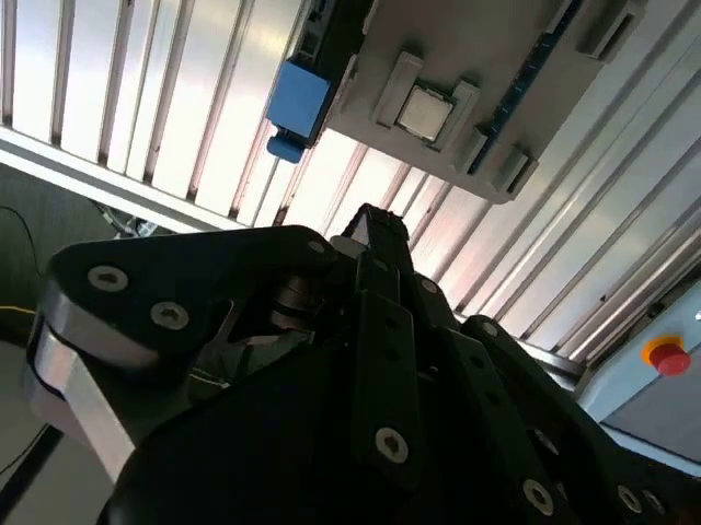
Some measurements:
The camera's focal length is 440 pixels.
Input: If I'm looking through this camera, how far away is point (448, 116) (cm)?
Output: Approximately 32cm
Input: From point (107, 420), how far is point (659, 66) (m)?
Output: Approximately 0.40m
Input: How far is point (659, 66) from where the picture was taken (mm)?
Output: Approximately 315mm
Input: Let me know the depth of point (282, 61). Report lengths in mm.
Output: Approximately 327mm
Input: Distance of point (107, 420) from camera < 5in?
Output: Yes
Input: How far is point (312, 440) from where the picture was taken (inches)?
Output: Approximately 3in
